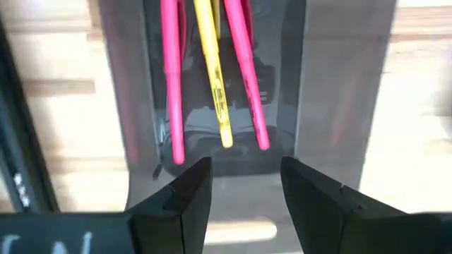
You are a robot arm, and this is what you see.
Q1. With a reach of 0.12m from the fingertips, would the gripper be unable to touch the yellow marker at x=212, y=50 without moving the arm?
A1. No

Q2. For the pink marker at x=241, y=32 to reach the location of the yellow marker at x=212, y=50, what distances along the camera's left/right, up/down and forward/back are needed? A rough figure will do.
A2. Left: 0.02m, then down: 0.01m, then forward: 0.01m

